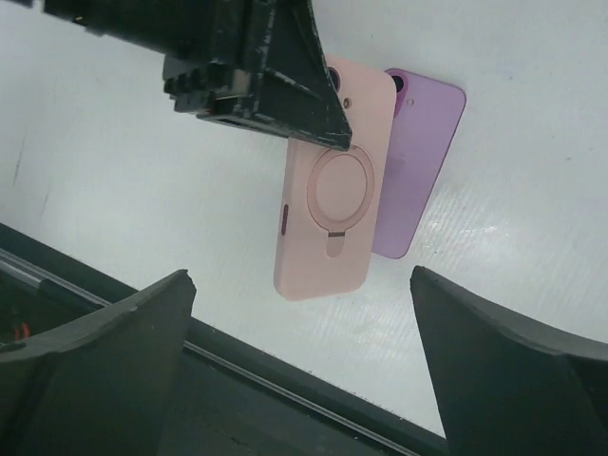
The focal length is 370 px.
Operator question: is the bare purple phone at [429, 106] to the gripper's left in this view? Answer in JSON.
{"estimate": false}
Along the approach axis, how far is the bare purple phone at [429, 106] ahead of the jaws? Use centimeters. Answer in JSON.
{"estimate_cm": 18.3}
